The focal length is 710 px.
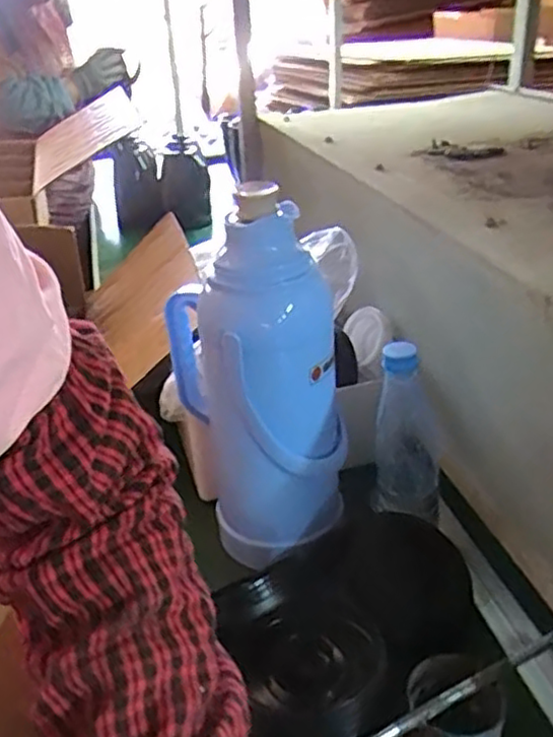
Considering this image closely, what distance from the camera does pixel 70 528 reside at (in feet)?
1.146

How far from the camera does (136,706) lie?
1.076 ft

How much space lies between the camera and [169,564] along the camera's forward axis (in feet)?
1.218

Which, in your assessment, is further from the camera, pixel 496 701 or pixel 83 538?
pixel 496 701

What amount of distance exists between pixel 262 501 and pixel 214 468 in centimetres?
6.4

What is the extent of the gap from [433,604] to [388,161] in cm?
60.8

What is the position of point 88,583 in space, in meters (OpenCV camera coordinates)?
(-0.093, 0.107, 0.352)

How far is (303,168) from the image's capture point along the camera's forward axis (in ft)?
3.699

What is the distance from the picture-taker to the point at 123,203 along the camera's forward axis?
1.848 meters

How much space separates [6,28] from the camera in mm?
1767

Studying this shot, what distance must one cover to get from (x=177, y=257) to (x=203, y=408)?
422mm

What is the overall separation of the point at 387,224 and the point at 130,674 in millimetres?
598

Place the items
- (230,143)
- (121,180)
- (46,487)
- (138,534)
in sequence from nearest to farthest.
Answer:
(46,487)
(138,534)
(121,180)
(230,143)

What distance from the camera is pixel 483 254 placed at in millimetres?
612

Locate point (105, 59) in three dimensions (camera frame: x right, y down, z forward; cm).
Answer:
(-43.5, -78.4, 180.2)

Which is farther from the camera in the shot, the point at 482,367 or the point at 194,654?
the point at 482,367

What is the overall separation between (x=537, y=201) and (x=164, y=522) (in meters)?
0.550

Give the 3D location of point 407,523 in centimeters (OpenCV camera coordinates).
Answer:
(12.7, 15.0, 69.4)

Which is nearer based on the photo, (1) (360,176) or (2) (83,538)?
(2) (83,538)

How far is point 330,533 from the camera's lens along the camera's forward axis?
0.695m

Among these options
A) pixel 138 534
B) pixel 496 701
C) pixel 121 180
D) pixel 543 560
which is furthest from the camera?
pixel 121 180

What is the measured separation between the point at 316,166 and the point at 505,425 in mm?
581

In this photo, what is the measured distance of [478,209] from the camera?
731mm
